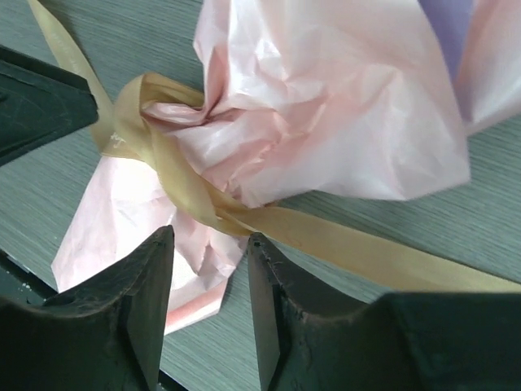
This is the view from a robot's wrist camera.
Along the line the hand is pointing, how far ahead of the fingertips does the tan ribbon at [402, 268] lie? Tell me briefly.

Approximately 1.1 centimetres.

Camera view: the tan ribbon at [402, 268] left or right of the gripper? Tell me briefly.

The answer is right.

